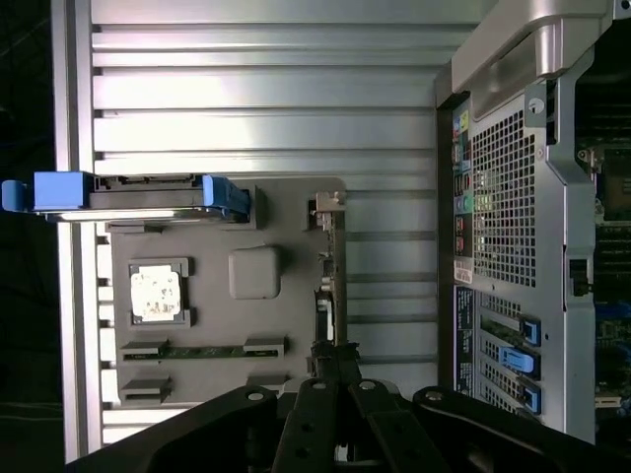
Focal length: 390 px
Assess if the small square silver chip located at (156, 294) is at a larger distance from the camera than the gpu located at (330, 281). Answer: yes
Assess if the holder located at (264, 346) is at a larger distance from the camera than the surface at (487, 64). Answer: yes
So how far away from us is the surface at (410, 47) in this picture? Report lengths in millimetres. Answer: 364 millimetres from the camera.
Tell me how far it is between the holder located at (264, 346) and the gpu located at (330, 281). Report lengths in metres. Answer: Around 0.100 metres.
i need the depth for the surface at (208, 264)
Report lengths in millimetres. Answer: I'd say 362 millimetres.
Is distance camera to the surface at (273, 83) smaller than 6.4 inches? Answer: no
